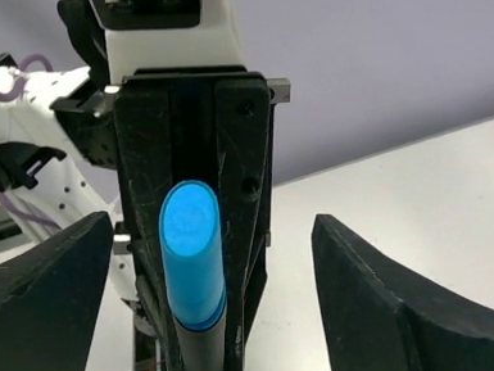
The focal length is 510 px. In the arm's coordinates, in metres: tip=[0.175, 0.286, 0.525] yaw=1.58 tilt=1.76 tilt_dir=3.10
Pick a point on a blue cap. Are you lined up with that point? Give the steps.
Blue cap: at (190, 217)
Going straight down, the gripper lands: below the image
Offset right in the image: about 0.000 m
Offset up in the image: about -0.014 m (as if seen from straight overhead; perspective puts the point's pixel above the landing spot)
Image right, in the arm's axes = (cos(yaw), sin(yaw)) = (cos(1.58), sin(1.58)) = (-0.009, 1.000)
Image up, in the arm's axes = (-sin(yaw), cos(yaw)) = (-1.000, -0.009)
Move = offset right * image right + offset up * image up = 0.000 * (-0.009, 1.000) + (-0.014) * (-1.000, -0.009) = (0.014, 0.000) m
Goal = tip + move = (0.175, 0.286) + (0.014, 0.000) = (0.189, 0.286) m
Distance to move = sqrt(0.014^2 + 0.000^2) = 0.014 m
Lined up (within 0.02 m)? 0.014 < 0.02, so yes
